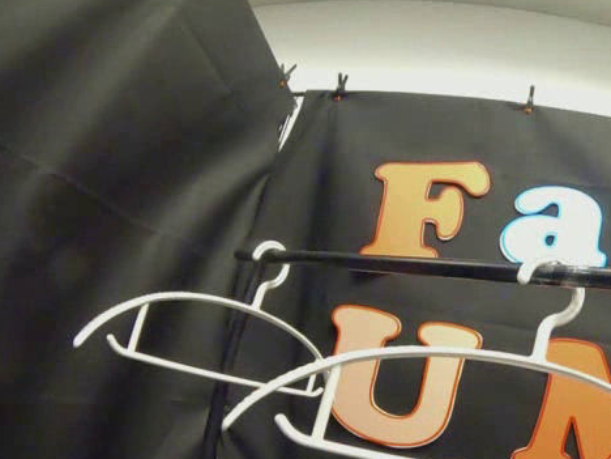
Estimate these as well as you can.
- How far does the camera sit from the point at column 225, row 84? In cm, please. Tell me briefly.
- 85.7 centimeters from the camera.
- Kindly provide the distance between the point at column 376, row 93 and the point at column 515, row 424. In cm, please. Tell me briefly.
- 94.1 centimeters
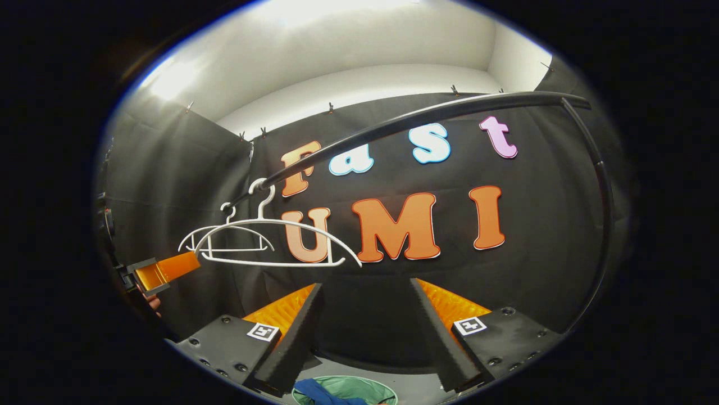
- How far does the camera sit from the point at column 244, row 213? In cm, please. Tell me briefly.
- 86.8 centimeters from the camera.
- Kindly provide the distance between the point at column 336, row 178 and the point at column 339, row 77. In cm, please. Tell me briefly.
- 150.5 centimeters
